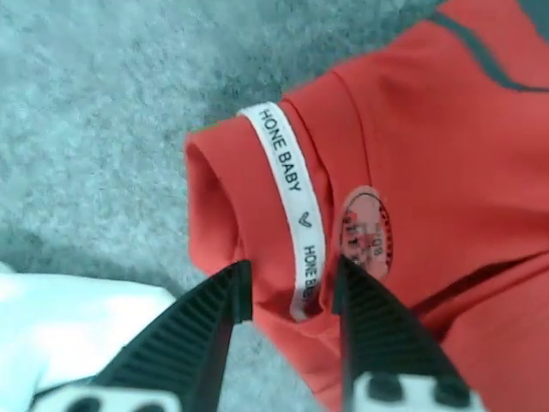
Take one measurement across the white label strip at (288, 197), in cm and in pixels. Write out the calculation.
Real span ≈ 6.7 cm
Edges: (264, 103), (314, 298)
Span in the image = √((314 - 264)² + (298 - 103)²) = 201 px
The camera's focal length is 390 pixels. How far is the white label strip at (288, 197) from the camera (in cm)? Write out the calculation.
Depth = focal length · real span / span in the image = 390 · 6.7 / 201 = 13.0 cm
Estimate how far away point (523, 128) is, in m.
0.13
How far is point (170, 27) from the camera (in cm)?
14.1
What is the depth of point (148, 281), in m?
0.16
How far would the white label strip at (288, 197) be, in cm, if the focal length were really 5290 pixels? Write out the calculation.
Depth = focal length · real span / span in the image = 5290 · 6.7 / 201 = 176.3 cm
